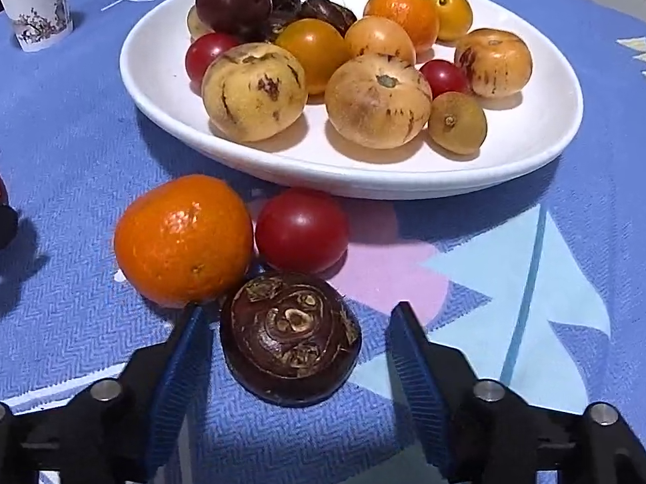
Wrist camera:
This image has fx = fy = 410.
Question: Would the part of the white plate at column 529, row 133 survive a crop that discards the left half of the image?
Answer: yes

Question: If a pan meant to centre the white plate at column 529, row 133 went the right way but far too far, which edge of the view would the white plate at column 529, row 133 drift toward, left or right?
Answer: left

